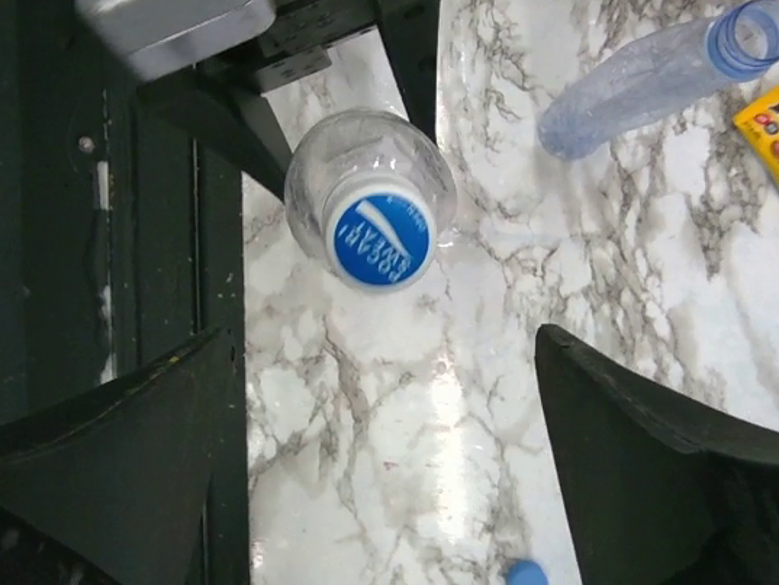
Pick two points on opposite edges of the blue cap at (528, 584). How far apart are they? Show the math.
True size ≈ 3.2 cm
Opposite edges: (507, 584), (547, 584)
Size in pixels = 547 − 507 = 40 px
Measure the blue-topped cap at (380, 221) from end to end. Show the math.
True size ≈ 2.9 cm
Opposite edges: (380, 176), (380, 291)
Size in pixels = 291 − 176 = 115 px
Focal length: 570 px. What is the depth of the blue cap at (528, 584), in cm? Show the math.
Distance from the camera = focal length × true size / size in pixels = 570 × 3.2 / 40 = 45.6 cm
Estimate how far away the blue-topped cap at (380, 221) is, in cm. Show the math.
Distance from the camera = focal length × true size / size in pixels = 570 × 2.9 / 115 = 14.4 cm
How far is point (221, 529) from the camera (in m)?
0.438
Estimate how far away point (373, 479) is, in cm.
44.4
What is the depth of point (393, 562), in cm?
44.4
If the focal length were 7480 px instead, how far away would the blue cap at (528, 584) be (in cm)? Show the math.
Distance from the camera = focal length × true size / size in pixels = 7480 × 3.2 / 40 = 598.4 cm
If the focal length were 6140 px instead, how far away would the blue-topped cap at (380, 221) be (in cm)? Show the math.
Distance from the camera = focal length × true size / size in pixels = 6140 × 2.9 / 115 = 154.8 cm
